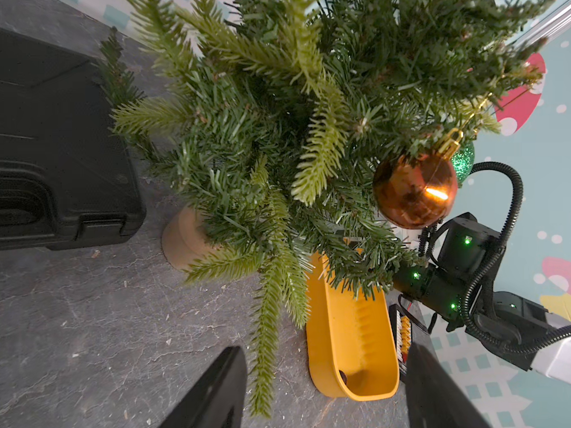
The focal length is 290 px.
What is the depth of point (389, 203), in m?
0.164
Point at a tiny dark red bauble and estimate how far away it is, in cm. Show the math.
Position in the image: (415, 185)
Endpoints: (374, 195), (457, 188)
Apparent size = sqrt((457 - 374)^2 + (195 - 188)^2) = 83 px
Physical size: about 4.5 cm
Depth = focal length * physical size / apparent size = 290 * 4.5 / 83 = 15.7 cm
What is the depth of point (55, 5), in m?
0.375
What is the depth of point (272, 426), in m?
0.348
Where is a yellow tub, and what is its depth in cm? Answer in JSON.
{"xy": [349, 339], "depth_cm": 50.8}
